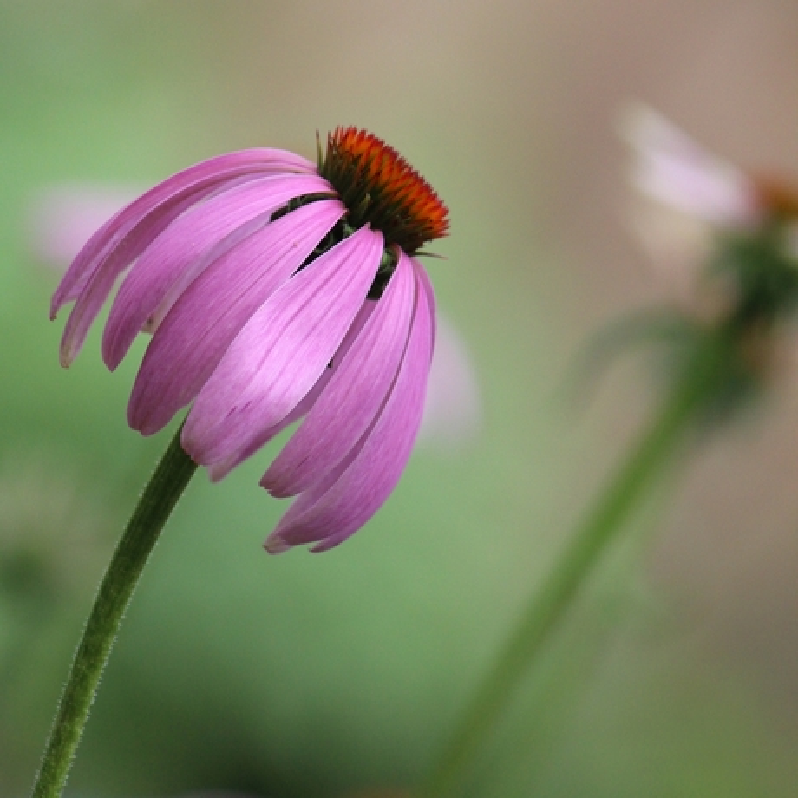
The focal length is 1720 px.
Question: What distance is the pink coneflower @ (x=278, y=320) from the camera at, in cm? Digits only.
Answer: 25.6

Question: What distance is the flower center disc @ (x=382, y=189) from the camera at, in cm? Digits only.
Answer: 28.7

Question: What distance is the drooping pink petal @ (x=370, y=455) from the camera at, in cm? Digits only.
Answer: 26.1

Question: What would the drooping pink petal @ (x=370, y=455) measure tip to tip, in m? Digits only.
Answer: 0.041

